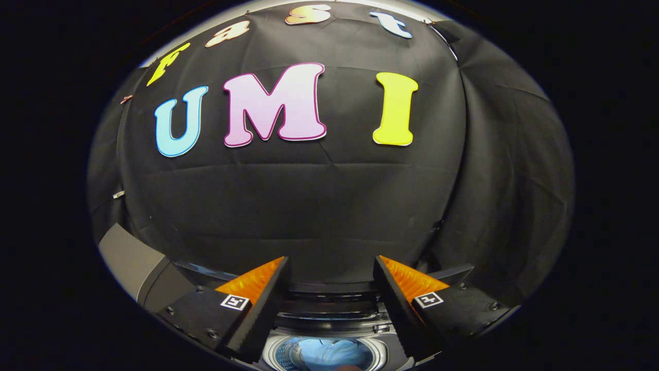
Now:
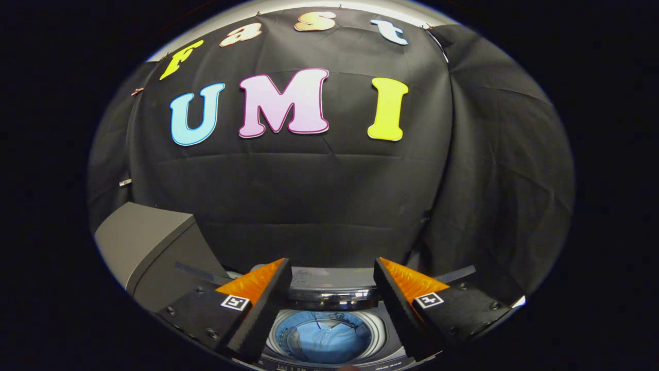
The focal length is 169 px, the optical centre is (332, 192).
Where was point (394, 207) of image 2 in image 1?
[402, 220]
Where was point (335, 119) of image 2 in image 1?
[334, 122]
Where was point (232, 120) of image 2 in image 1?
[217, 127]
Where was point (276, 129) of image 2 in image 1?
[265, 136]
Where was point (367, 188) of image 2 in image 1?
[372, 201]
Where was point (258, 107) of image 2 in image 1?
[244, 111]
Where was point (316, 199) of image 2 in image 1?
[315, 215]
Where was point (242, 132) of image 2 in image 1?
[227, 140]
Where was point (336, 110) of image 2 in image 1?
[335, 111]
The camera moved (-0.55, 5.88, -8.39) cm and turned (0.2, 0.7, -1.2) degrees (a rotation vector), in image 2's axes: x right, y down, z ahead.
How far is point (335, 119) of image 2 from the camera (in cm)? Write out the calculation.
In image 1: (334, 122)
Lens distortion: too large to triangulate
Depth ≈ 56.1 cm
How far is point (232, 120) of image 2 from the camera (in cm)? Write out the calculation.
In image 1: (217, 127)
Lens distortion: too large to triangulate
Depth ≈ 52.0 cm
